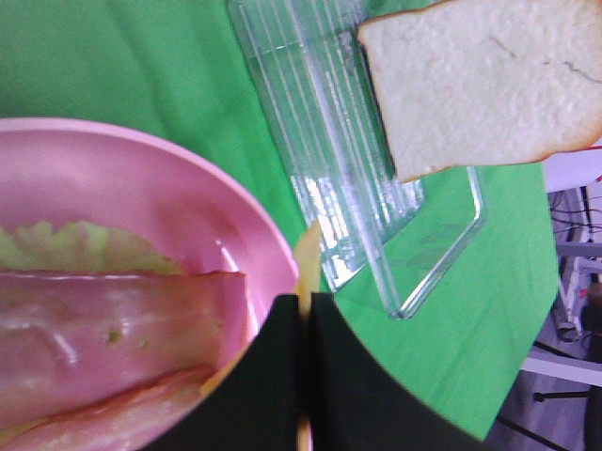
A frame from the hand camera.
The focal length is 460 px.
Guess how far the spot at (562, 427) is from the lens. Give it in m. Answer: approximately 2.717m
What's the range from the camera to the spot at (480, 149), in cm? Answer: approximately 29.0cm
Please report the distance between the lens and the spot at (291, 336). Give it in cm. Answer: approximately 9.4cm
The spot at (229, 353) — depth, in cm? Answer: approximately 18.4cm
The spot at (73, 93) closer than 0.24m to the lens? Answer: yes
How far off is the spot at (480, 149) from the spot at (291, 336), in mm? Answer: approximately 235mm
